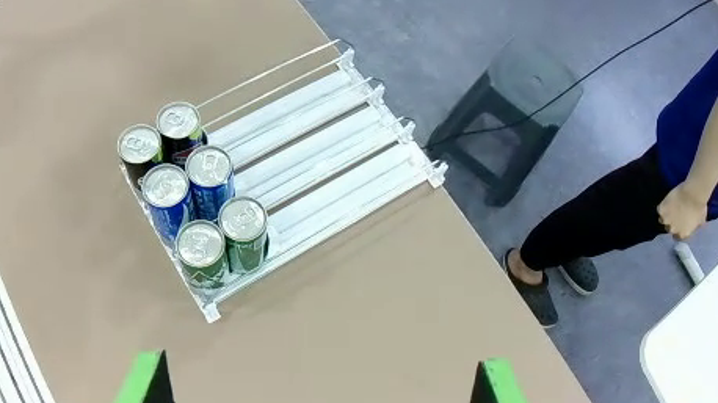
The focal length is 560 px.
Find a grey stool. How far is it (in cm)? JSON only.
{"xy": [524, 76], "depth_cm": 147.9}
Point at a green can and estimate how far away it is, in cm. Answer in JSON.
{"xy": [242, 214], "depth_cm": 59.2}
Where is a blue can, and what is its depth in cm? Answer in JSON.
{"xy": [207, 167], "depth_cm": 60.9}
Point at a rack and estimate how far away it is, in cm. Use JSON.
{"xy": [322, 154], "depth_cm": 78.3}
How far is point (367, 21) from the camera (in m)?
2.024
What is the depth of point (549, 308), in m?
1.639
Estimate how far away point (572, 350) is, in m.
1.669
